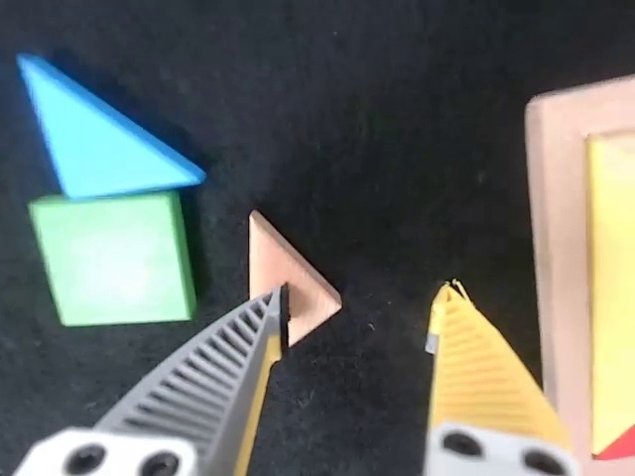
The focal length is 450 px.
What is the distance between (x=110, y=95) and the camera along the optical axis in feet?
0.360

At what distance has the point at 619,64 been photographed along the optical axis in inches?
4.13

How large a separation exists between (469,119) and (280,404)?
0.098 m

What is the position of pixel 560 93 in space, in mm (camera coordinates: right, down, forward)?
(59, -32, 105)

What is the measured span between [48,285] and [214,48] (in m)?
0.080

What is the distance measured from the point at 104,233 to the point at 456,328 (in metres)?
0.088

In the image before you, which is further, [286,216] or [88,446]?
[286,216]

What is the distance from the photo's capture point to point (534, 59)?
4.15 inches

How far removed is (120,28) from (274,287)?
0.073 m

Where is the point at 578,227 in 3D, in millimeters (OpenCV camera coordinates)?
(68, -1, 112)

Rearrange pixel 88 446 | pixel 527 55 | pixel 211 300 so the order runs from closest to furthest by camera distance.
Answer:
pixel 88 446, pixel 527 55, pixel 211 300

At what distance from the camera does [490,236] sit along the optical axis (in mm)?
119

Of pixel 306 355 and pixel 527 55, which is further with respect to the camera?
pixel 306 355

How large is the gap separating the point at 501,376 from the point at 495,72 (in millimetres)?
68

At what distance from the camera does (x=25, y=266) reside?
0.411 feet

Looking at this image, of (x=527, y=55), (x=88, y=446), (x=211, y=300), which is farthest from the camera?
(x=211, y=300)

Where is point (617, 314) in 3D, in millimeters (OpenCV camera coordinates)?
(82, 22, 120)

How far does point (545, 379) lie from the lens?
0.133 metres

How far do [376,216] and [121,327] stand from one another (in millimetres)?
80

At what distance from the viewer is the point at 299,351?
13.3cm

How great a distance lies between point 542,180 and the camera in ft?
0.364

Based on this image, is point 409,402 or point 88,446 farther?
point 409,402

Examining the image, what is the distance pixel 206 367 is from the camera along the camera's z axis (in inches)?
3.68
